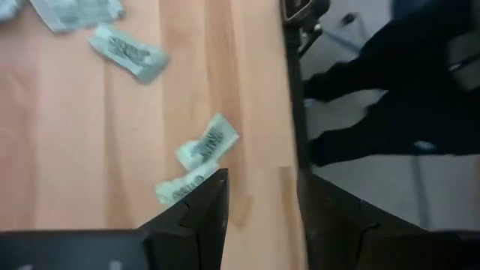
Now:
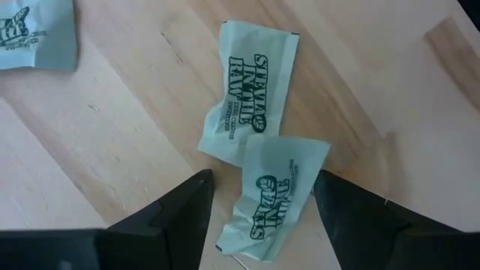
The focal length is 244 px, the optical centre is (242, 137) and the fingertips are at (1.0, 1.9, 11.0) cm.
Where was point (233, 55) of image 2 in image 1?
[213, 127]
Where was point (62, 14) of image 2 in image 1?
[161, 62]
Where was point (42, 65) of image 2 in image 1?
[138, 75]
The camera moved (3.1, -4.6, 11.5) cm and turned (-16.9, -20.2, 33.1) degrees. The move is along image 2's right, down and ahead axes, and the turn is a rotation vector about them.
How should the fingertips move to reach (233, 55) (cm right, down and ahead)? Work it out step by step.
In image 1: (213, 127)
Lens distortion: small
With the camera's turn undone = (213, 127) rotated by (16.9, 20.2, -33.1) degrees = (274, 48)
Disparity in x = 274 − 233 = 41 px
Pixels from centre = 274 − 242 = 32 px
Depth = (focal length × move right − pixels from centre × move ahead) / disparity = (244 × 3.1 − 32 × 11.5) / 41 = (756.4 − 368) / 41 = 388.4 / 41 = 9.5 cm
Right of the camera = (x − centre x) × depth / focal length = (233 − 242) × 9.5 / 244 = -0.4 cm
Down from the camera = (y − centre y) × depth / focal length = (55 − 137) × 9.5 / 244 = -3.2 cm
From the fingertips = (right, down, depth) − fingertips = (-0.4, -3.2, 9.5) − (1.0, 1.9, 11.0) = (-1.4, -5.1, -1.5) cm
Between the fingers? no
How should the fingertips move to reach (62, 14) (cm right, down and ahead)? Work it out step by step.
In image 1: (161, 62)
Lens distortion: small
With the camera's turn undone = (161, 62) rotated by (16.9, 20.2, -33.1) degrees = (193, 24)
Disparity in x = 193 − 62 = 131 px
Pixels from centre = 193 − 242 = -49 px
Depth = (focal length × move right − pixels from centre × move ahead) / disparity = (244 × 3.1 − (-49) × 11.5) / 131 = (756.4 − (-563.5)) / 131 = 1319.9 / 131 = 10.1 cm
Right of the camera = (x − centre x) × depth / focal length = (62 − 242) × 10.1 / 244 = -7.5 cm
Down from the camera = (y − centre y) × depth / focal length = (14 − 137) × 10.1 / 244 = -5.1 cm
From the fingertips = (right, down, depth) − fingertips = (-7.5, -5.1, 10.1) − (1.0, 1.9, 11.0) = (-8.5, -7.0, -0.9) cm
Between the fingers? no
